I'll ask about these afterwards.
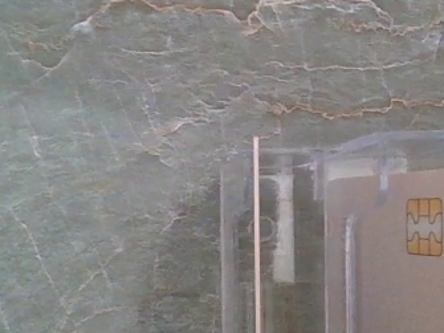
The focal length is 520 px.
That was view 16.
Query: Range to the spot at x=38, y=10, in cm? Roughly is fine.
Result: Roughly 15 cm.
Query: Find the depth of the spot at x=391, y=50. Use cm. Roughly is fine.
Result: Roughly 15 cm.
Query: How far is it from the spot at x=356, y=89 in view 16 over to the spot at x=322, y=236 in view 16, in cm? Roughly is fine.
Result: Roughly 4 cm.
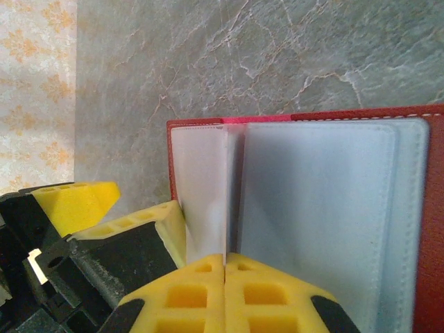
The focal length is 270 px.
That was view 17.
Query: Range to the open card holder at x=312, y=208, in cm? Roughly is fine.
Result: Roughly 8 cm.
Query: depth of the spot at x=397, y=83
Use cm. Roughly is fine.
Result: Roughly 8 cm.
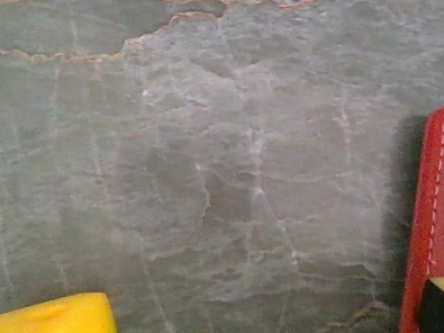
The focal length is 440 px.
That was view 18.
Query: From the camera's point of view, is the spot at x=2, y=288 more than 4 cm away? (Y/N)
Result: Y.
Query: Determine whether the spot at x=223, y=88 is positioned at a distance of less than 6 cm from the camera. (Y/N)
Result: N.
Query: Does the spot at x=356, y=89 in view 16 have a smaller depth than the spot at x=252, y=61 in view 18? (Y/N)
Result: N.
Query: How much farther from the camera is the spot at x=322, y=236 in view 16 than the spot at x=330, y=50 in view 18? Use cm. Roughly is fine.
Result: 4 cm.
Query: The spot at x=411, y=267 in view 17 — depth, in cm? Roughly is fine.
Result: Roughly 7 cm.
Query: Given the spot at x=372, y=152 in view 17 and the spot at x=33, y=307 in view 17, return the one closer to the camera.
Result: The spot at x=372, y=152 in view 17.
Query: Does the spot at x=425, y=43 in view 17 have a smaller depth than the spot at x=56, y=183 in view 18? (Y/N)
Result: Y.
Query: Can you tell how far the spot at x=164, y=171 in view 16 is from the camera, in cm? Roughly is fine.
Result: Roughly 15 cm.
